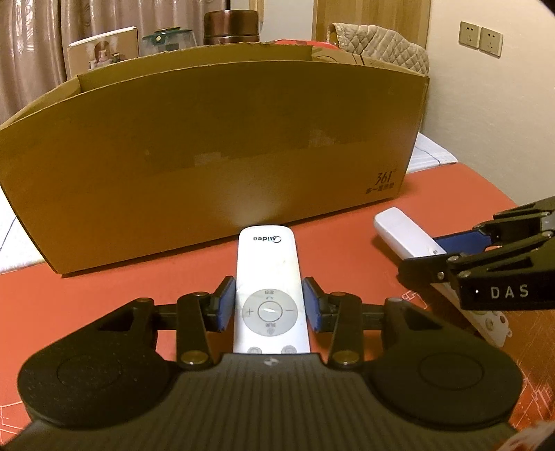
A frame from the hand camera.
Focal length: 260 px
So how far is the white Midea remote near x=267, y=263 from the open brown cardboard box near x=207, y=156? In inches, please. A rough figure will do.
About 3 in.
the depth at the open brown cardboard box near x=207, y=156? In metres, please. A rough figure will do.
About 0.15 m.
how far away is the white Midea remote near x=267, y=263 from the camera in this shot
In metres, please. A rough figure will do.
About 0.16 m.
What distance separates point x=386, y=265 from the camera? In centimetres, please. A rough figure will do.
About 19 cm.
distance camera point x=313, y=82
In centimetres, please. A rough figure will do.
About 14 cm.
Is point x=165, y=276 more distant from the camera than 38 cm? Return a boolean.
False
